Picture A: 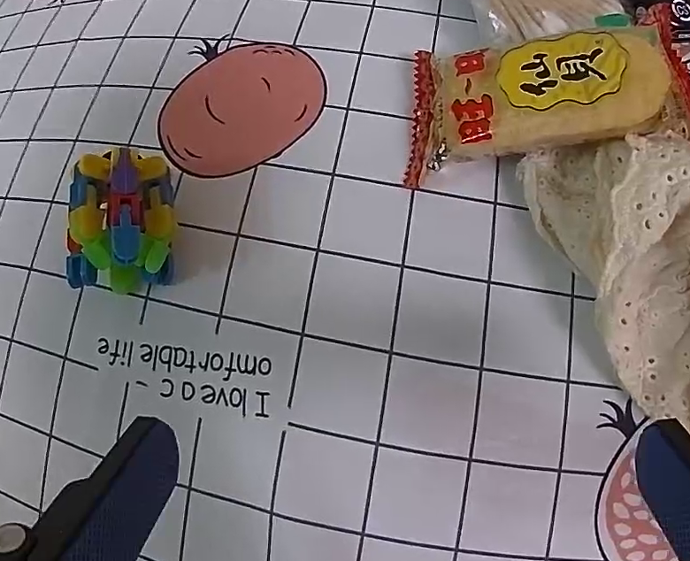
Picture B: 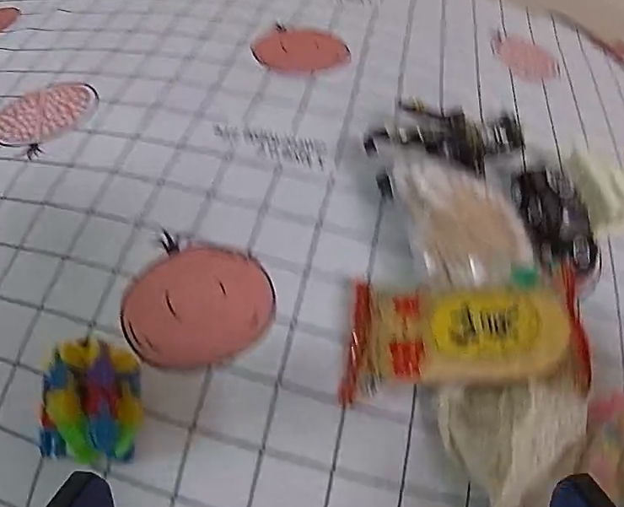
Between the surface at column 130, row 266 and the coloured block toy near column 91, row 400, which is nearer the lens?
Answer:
the coloured block toy near column 91, row 400
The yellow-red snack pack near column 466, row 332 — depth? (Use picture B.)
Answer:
18.4 centimetres
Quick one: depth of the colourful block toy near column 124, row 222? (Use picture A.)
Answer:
15.5 centimetres
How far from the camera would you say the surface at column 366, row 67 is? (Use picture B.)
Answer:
34.8 centimetres
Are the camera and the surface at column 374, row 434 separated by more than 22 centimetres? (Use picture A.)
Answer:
no
